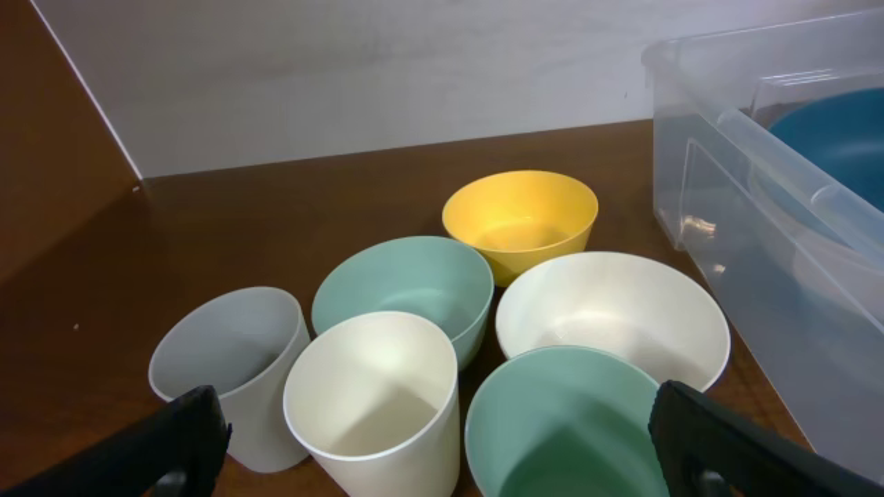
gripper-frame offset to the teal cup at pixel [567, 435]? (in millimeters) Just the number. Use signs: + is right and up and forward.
[59, -100, 80]
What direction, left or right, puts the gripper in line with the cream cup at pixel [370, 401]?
left
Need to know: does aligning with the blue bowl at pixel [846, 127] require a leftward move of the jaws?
Nope
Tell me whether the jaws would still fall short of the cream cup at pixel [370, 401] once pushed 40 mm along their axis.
Yep
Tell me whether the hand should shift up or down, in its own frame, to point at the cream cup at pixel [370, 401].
down
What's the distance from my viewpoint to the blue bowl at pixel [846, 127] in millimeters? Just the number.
327
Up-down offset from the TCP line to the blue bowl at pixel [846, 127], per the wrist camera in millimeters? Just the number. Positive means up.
9
